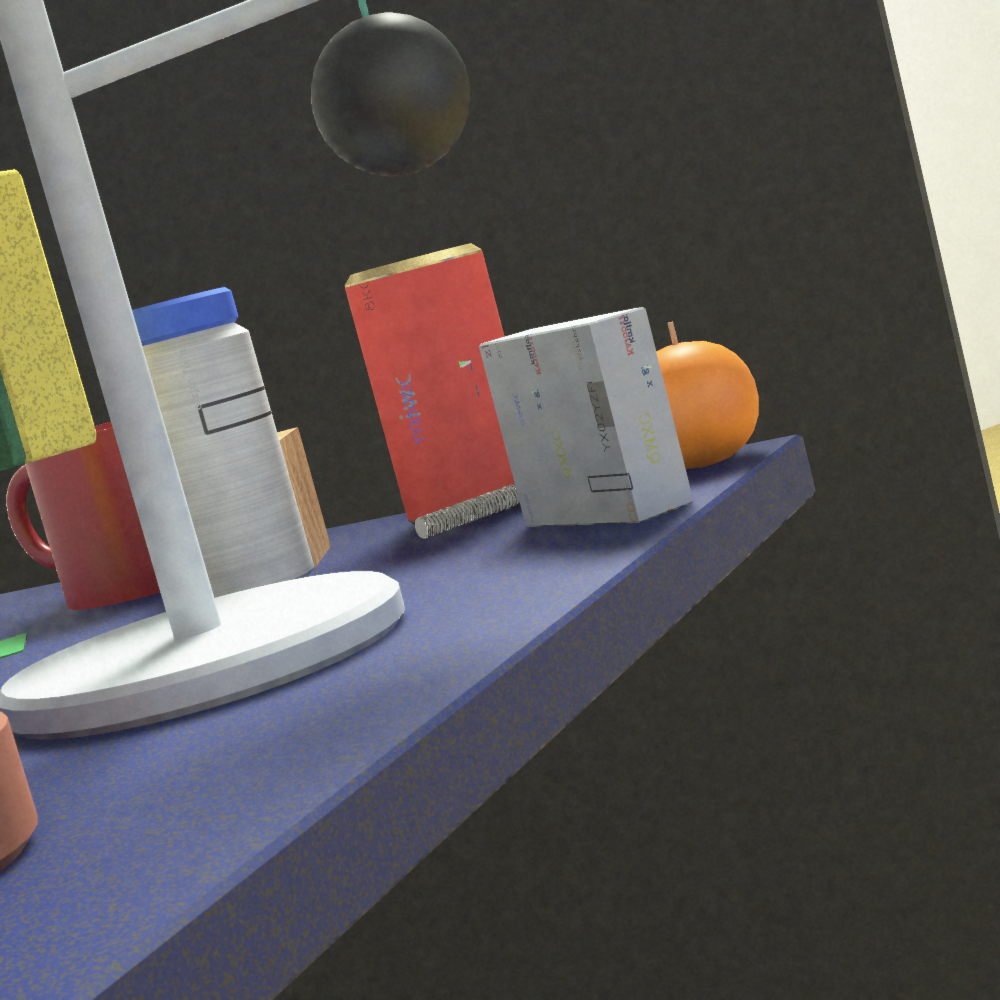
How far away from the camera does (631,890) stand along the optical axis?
1322 millimetres

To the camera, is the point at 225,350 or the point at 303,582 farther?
the point at 225,350

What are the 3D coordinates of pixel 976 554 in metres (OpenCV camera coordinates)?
(0.307, 0.035, 1.168)

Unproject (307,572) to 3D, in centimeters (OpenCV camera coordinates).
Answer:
(-8.1, 3.0, 76.0)

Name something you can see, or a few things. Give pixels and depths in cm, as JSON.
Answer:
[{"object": "jar", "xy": [224, 442], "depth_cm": 73.4}, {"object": "can", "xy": [433, 374], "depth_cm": 81.6}]

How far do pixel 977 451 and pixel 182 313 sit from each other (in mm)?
607

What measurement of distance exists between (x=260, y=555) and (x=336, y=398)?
59.5 centimetres

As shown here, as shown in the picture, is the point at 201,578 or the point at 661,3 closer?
the point at 201,578

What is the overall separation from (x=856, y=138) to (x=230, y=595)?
2.010ft

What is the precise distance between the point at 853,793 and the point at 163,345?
68.6 centimetres

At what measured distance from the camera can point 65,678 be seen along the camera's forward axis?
1.982ft

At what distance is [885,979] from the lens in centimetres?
125.9

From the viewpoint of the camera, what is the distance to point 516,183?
4.053ft

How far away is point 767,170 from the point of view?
3.826ft

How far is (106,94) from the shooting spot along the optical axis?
4.418ft

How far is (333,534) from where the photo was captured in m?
0.911

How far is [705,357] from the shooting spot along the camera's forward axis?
784 millimetres

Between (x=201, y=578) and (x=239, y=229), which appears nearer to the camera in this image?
(x=201, y=578)
